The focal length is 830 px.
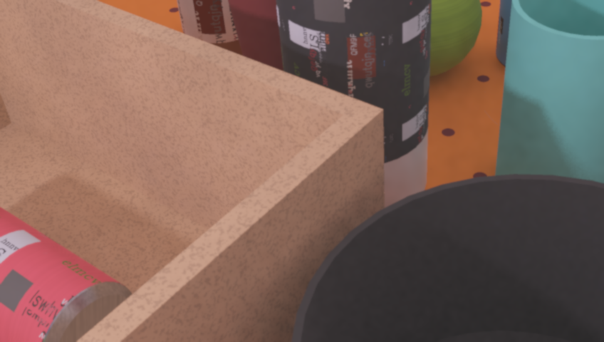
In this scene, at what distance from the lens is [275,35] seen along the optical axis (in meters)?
0.472

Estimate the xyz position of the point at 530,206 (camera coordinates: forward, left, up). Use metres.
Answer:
(0.336, -0.093, -0.015)

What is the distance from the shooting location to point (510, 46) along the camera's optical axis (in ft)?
1.328

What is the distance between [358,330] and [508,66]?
15.9cm

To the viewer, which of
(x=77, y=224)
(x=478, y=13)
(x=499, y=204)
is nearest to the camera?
(x=499, y=204)

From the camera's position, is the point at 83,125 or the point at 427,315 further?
the point at 83,125

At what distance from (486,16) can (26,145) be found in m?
0.336

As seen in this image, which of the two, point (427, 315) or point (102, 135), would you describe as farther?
point (102, 135)

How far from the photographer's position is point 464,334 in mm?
384

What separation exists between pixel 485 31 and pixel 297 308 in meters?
0.332

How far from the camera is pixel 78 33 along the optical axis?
16.72 inches

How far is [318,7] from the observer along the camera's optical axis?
37.1 cm

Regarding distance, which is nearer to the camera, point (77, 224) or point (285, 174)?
point (285, 174)

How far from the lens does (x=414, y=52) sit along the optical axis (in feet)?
1.297

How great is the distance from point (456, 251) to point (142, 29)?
17.8cm

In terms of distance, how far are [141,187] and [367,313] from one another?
0.187 meters

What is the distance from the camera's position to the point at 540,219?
1.114ft

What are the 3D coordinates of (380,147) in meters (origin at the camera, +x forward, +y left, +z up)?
(0.338, -0.032, 0.009)

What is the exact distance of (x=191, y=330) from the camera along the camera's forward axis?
277mm

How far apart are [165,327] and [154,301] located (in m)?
0.010

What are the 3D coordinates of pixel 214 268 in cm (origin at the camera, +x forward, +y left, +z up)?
(27.4, 2.9, -3.2)

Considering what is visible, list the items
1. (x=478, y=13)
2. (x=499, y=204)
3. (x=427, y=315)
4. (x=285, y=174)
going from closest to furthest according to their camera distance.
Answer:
(x=285, y=174)
(x=499, y=204)
(x=427, y=315)
(x=478, y=13)

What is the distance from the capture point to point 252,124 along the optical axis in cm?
37.1
